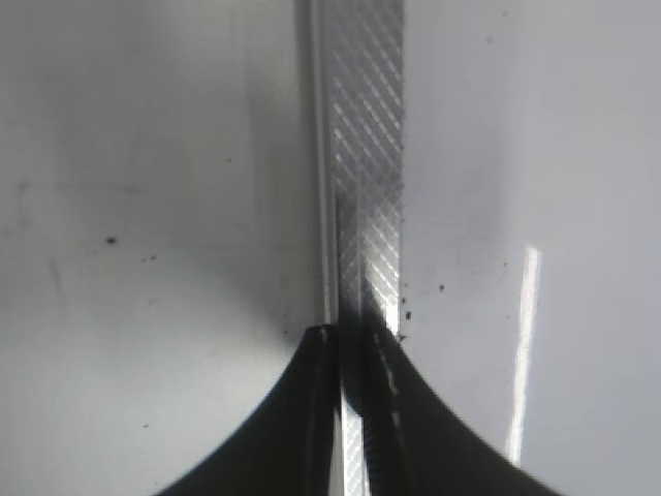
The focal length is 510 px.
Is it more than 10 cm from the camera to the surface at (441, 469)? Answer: Nope
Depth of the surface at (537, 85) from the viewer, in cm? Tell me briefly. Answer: I'd estimate 11.2 cm.
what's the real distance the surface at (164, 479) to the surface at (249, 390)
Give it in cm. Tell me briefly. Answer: About 3.0 cm, straight-line.
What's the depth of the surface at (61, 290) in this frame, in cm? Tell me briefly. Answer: Roughly 10.3 cm from the viewpoint.
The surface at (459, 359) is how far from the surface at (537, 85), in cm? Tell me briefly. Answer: Close to 6.8 cm.
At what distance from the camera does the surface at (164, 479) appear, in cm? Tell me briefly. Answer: I'd say 12.1 cm.
